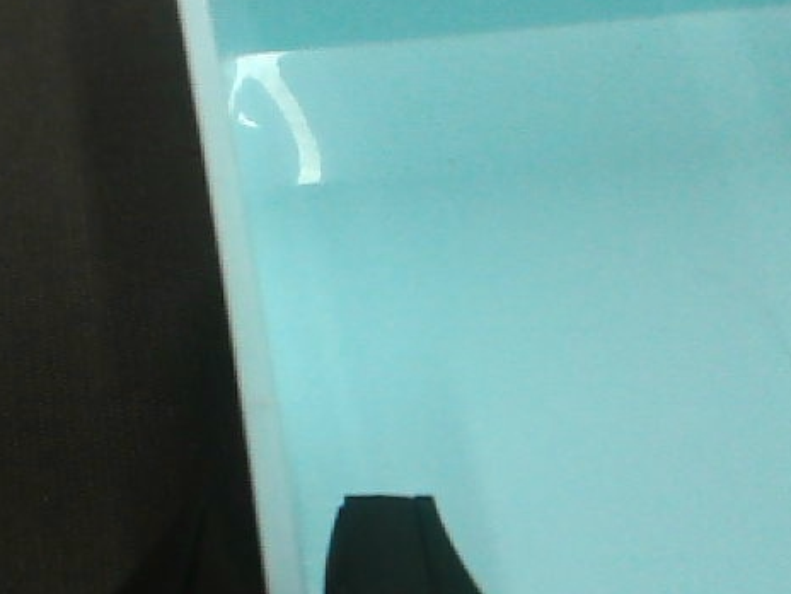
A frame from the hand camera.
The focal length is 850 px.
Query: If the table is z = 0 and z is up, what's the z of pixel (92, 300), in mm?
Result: 0 mm
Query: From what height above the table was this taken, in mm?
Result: 239 mm
